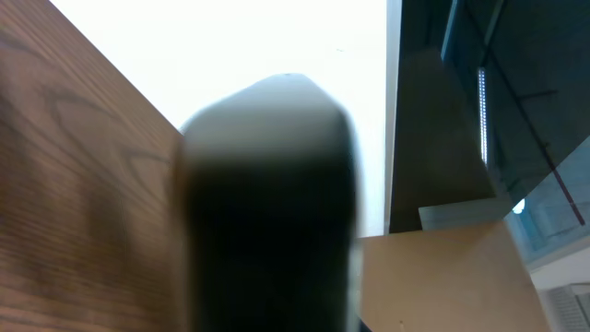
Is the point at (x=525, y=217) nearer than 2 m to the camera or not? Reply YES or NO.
NO
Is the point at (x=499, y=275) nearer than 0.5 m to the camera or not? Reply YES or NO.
NO
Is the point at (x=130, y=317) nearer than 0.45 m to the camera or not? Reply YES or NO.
YES
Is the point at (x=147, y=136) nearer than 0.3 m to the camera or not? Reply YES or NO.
NO
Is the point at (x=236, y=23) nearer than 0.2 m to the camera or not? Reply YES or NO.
NO
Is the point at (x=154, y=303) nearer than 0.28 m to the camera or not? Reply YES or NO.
NO
